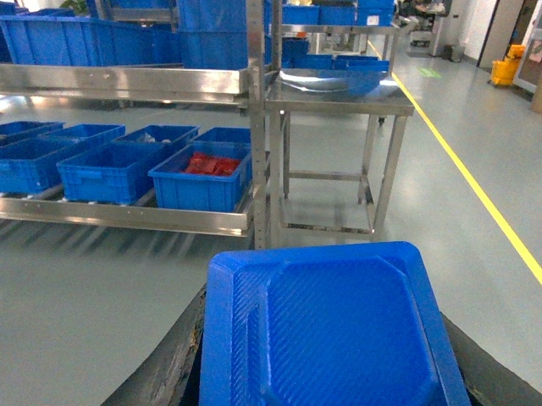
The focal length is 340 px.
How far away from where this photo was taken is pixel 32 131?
2.015 m

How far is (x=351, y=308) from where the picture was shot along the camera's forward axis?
0.066 meters

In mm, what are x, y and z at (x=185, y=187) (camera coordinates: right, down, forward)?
(-371, -97, 1369)

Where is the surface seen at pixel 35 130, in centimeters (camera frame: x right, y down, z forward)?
(-145.8, -48.8, 204.3)

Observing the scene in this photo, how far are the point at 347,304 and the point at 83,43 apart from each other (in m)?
1.385

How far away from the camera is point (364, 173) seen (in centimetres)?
203.9

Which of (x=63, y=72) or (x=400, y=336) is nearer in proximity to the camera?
(x=400, y=336)

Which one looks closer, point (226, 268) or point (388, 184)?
point (226, 268)

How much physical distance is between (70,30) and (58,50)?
8.7cm

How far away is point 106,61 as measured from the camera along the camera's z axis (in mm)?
1218

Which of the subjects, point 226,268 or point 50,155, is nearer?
point 226,268

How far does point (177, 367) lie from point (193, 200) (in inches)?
54.04

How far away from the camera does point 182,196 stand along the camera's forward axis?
1.394 meters

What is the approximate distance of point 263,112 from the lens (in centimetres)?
125.5

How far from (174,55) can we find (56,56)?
706mm

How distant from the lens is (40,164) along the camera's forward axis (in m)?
1.517

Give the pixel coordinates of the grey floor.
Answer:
[102, 288]

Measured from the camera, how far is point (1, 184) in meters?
1.520
